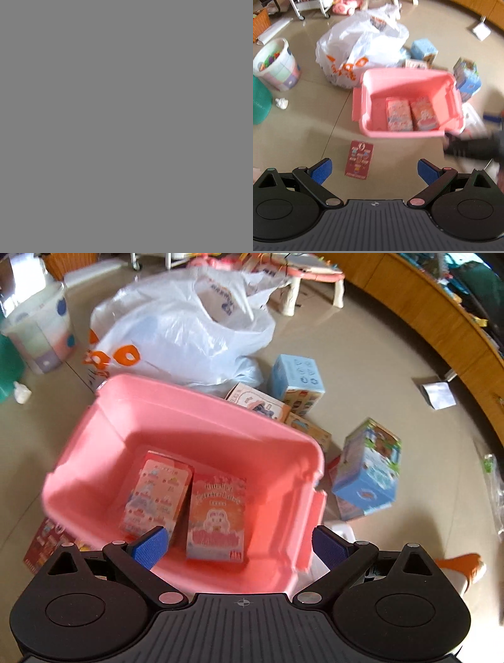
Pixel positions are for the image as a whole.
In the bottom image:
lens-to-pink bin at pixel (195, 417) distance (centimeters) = 27.3
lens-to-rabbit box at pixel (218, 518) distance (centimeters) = 28.3
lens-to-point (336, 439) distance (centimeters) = 44.8
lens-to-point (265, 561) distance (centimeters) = 25.6
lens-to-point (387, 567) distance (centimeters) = 7.6
